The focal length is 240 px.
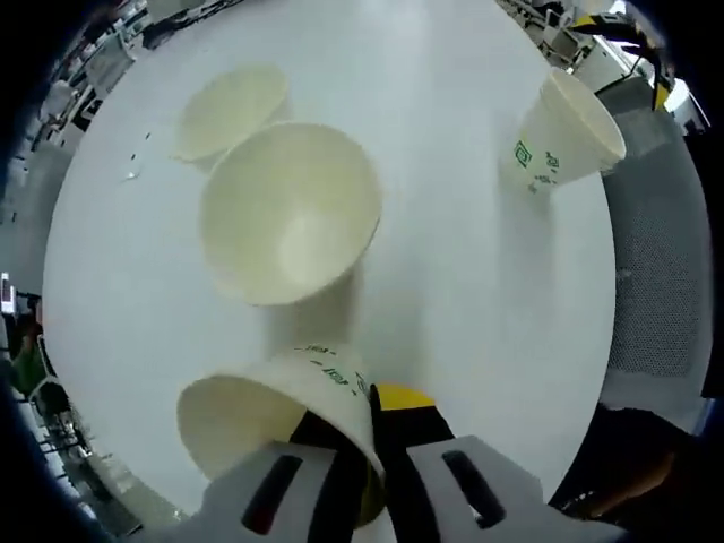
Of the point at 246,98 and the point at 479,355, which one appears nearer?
the point at 479,355

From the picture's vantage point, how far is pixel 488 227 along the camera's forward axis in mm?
164

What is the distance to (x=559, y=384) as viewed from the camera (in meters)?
0.150

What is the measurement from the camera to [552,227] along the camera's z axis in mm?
166

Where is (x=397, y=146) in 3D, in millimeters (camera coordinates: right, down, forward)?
(23, -97, 170)

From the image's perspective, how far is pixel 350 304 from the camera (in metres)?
0.155

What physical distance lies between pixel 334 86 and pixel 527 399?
1.096 ft

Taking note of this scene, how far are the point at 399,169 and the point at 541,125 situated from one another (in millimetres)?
110

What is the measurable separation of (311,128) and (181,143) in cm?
20.9

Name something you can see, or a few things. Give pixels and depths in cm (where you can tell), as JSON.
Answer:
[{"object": "white paper cup", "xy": [272, 413]}, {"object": "green-printed cup", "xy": [567, 136]}, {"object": "upright paper cup", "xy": [289, 215]}, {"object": "white round table", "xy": [453, 260], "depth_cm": 16.0}]

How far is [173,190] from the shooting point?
0.163 meters

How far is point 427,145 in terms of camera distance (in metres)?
0.171

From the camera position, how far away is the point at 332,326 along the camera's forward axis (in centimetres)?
15.3

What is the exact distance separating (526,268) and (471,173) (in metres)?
0.088

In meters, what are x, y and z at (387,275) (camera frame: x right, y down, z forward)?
(0.013, 0.003, 0.158)

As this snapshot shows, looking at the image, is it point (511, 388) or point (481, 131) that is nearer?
point (511, 388)

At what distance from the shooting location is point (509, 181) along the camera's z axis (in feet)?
0.556
